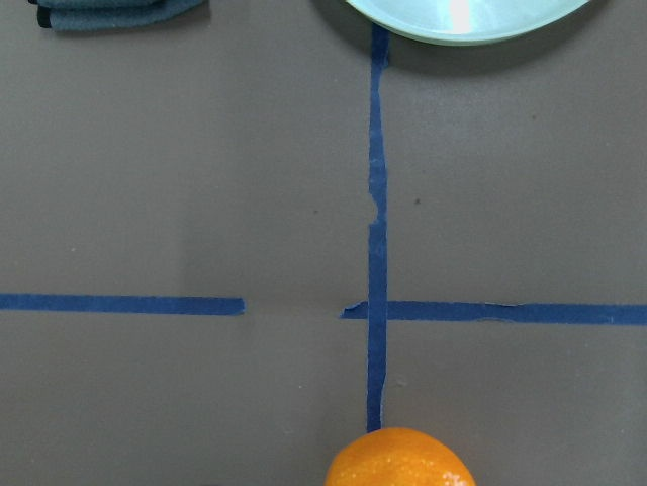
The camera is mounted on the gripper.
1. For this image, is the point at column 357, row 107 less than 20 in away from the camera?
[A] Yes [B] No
A
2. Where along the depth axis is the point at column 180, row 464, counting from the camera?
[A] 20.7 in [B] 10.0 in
B
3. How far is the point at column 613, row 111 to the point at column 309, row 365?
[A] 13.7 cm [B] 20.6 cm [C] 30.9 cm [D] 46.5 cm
B
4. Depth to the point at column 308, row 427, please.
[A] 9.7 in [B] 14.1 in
A
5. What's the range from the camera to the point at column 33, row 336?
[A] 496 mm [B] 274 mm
B
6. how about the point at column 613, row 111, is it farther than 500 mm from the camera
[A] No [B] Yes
A
